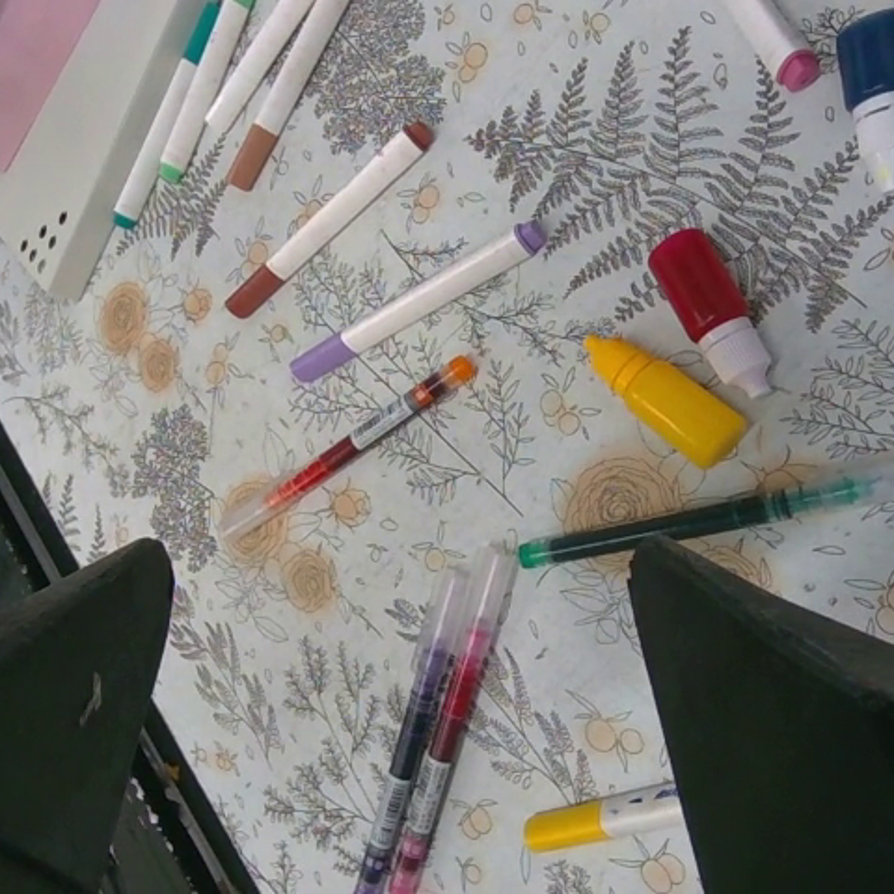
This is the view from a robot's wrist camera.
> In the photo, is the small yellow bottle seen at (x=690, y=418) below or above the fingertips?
above
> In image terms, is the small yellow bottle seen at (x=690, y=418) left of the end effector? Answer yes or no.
no
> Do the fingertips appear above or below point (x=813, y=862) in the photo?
above
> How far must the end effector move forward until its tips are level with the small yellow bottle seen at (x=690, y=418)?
9.2 centimeters
